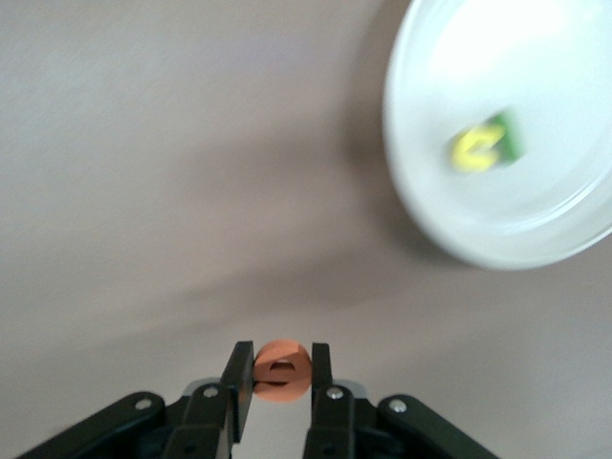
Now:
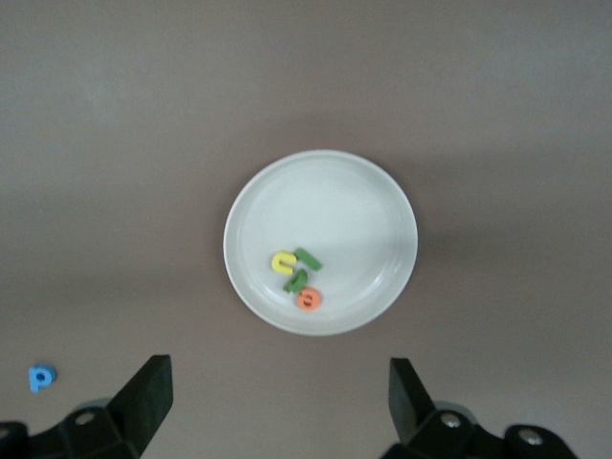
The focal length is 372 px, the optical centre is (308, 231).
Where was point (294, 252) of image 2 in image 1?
[488, 129]
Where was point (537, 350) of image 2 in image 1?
out of view
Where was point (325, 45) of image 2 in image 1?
out of view
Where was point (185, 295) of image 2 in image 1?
[305, 250]
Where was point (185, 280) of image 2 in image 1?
[303, 221]
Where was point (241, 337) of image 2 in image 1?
[405, 302]
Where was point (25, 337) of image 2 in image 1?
[22, 397]
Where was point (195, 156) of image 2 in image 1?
out of view
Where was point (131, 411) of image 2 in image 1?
on the gripper
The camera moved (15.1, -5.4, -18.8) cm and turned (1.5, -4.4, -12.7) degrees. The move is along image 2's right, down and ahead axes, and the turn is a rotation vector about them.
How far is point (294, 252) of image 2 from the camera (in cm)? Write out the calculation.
In image 1: (488, 129)
Lens distortion: small
With the camera's turn undone = (488, 129) rotated by (-1.5, 4.4, 12.7) degrees = (541, 182)
Parallax in x = 541 - 294 = 247 px
Pixels from centre = 541 - 308 = 233 px
Depth = (focal length · move right - pixels from centre · move ahead) / parallax = (372 · 15.1 - 233 · (-18.8)) / 247 = (5617.2 - (-4380.4)) / 247 = 9997.6 / 247 = 40.5 cm
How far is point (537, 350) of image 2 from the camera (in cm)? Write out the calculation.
In image 1: out of view, so can't triangulate
Depth ≈ 44.9 cm
